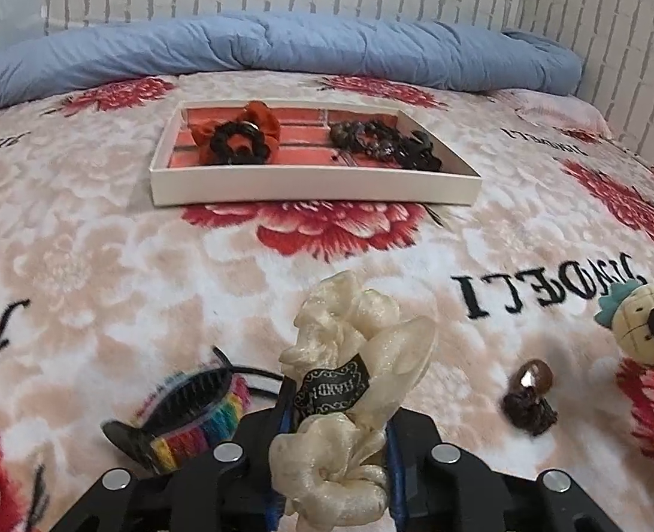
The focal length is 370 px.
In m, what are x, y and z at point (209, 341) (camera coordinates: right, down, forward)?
(-0.067, 0.042, 0.201)

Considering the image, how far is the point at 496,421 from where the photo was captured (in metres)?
0.168

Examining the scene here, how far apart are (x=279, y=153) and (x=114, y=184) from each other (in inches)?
7.33

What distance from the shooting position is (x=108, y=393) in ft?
0.535

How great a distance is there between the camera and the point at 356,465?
3.27 inches

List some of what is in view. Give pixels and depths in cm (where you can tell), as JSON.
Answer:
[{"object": "rolled blue quilt", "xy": [275, 49], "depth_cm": 77.9}, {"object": "small brown hair tie", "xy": [530, 393]}, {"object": "orange scrunchie", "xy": [269, 122], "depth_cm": 38.2}, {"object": "pineapple plush clip", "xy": [635, 319], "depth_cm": 16.0}, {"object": "white tray", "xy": [311, 190], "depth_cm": 32.7}, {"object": "flowered blanket", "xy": [36, 247], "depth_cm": 24.1}]

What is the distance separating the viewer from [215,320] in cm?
21.4

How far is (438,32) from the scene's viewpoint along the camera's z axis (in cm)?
89.7

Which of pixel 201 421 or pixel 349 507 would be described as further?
pixel 201 421

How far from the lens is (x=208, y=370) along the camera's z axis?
167 mm

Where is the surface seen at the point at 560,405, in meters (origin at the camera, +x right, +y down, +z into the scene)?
(0.143, 0.083, 0.182)

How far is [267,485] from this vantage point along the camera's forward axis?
0.069 m

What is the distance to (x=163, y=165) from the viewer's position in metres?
0.335

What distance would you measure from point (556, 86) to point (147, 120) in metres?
1.107

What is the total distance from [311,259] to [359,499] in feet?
0.674

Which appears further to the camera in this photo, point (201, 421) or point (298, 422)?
point (201, 421)

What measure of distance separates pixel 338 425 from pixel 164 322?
162 mm

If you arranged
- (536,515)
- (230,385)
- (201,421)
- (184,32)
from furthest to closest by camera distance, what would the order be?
(184,32) → (230,385) → (201,421) → (536,515)
